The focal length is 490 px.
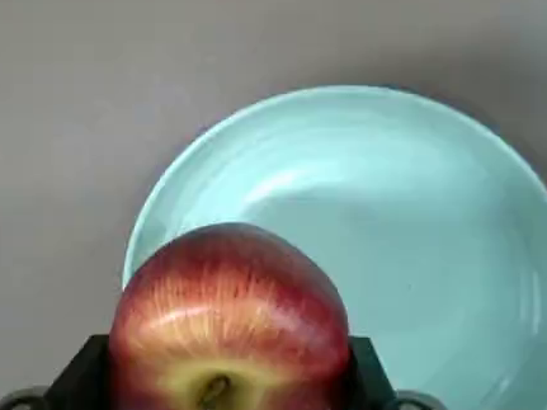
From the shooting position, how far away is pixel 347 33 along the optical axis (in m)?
0.220

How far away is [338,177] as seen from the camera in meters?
0.224

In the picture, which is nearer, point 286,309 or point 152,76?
point 286,309

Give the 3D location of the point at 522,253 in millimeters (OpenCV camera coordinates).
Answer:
(107, 21, 216)

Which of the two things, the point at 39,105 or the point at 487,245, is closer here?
the point at 487,245

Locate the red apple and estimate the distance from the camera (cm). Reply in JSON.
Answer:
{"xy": [229, 354], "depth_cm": 12.3}

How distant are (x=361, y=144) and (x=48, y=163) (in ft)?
0.508

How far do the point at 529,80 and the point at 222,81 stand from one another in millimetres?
137

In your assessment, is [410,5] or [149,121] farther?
[149,121]

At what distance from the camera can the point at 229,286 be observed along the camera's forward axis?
0.125 m

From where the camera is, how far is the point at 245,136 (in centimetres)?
21.7

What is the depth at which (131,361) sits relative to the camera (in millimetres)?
126

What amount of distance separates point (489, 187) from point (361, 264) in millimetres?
65

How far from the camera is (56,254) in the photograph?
0.833 feet

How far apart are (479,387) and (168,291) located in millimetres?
171

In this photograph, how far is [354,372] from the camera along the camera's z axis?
12.7cm

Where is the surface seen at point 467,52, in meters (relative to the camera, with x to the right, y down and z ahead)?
(0.085, -0.067, 0.217)

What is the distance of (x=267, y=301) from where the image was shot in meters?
0.124
